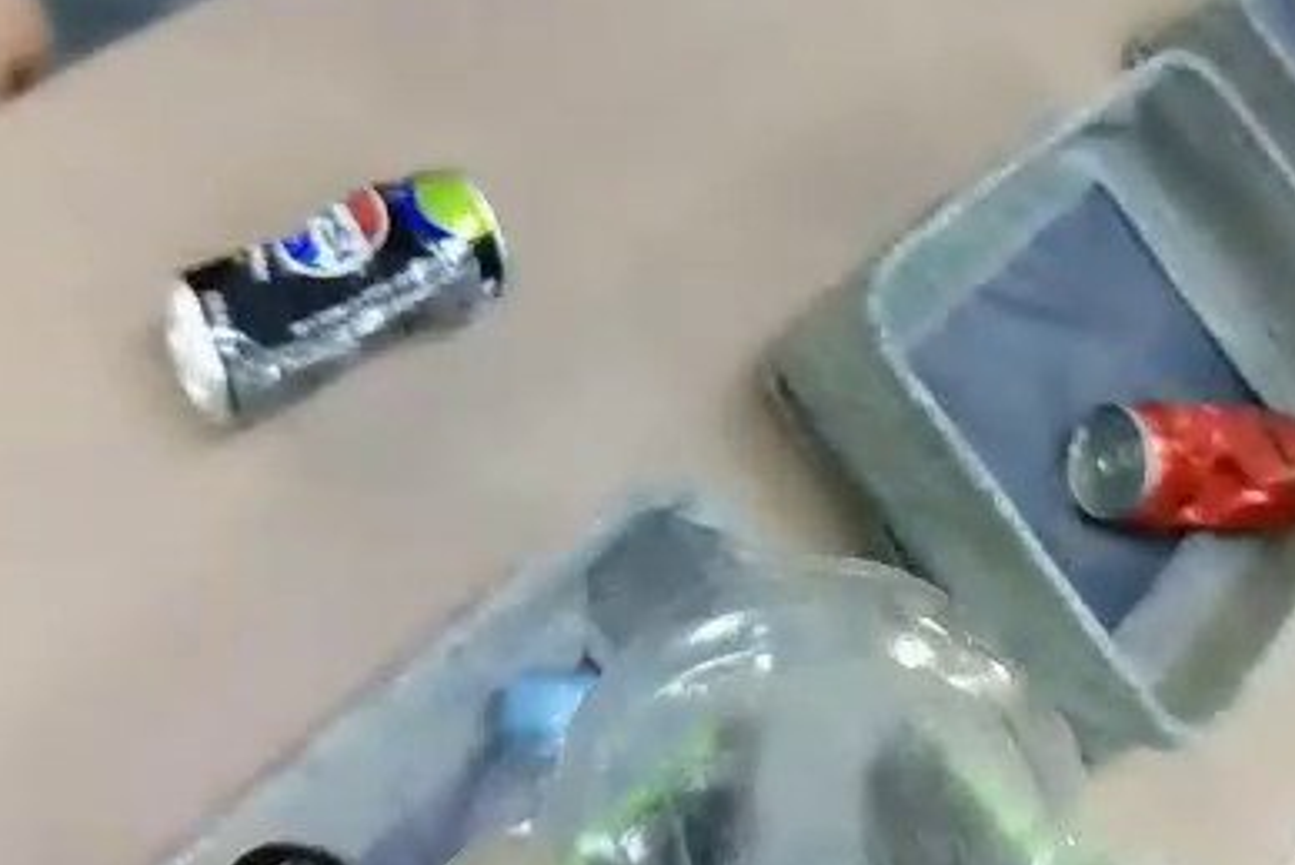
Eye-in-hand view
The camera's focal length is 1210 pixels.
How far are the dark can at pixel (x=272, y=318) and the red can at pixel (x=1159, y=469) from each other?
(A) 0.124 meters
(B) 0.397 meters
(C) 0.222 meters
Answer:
(B) 0.397 meters
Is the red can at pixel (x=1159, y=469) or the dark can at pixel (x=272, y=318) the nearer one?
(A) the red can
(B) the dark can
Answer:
(B) the dark can
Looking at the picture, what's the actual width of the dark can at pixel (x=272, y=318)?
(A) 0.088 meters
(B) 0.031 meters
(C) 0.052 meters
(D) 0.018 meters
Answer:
(C) 0.052 meters
